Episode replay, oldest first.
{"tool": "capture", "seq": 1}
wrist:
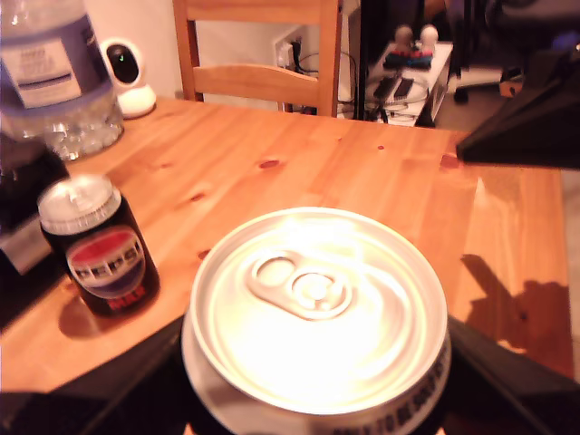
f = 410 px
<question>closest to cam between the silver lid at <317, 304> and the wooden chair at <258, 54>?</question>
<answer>Of the wooden chair at <258, 54> and the silver lid at <317, 304>, the one nearer the lens is the silver lid.</answer>
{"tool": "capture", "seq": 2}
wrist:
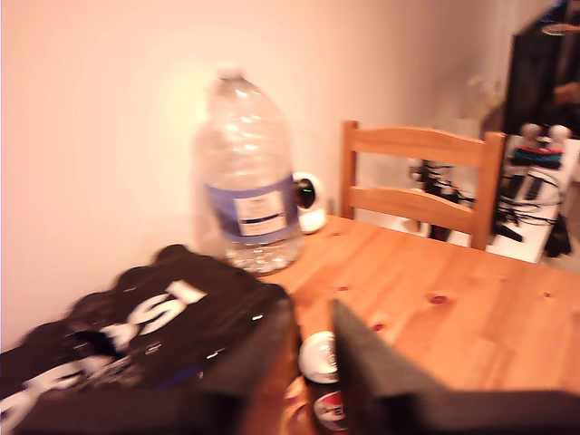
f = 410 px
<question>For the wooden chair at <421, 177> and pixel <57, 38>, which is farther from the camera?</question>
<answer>As for the wooden chair at <421, 177> and pixel <57, 38>, the farther away is the wooden chair at <421, 177>.</answer>
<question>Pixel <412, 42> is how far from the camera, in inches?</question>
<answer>Relative to the camera, pixel <412, 42> sits at a depth of 47.8 inches.</answer>
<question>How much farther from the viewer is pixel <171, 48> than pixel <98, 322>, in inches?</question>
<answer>Pixel <171, 48> is more remote from the camera than pixel <98, 322> by 4.2 inches.</answer>
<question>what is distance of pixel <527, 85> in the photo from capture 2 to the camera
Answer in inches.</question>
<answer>The picture puts pixel <527, 85> in the photo from capture 2 at a depth of 96.3 inches.</answer>
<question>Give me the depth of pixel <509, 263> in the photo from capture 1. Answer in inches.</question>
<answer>From the lens, pixel <509, 263> in the photo from capture 1 is about 15.0 inches away.</answer>
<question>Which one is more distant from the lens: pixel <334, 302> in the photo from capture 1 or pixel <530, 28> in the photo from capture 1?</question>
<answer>From the camera's viewpoint, the farther of pixel <334, 302> in the photo from capture 1 and pixel <530, 28> in the photo from capture 1 is pixel <530, 28> in the photo from capture 1.</answer>
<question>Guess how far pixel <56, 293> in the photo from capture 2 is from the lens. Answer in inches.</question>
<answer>The picture puts pixel <56, 293> in the photo from capture 2 at a depth of 21.9 inches.</answer>
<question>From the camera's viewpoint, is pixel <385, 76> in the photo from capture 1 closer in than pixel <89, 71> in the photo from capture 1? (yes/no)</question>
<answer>No.</answer>
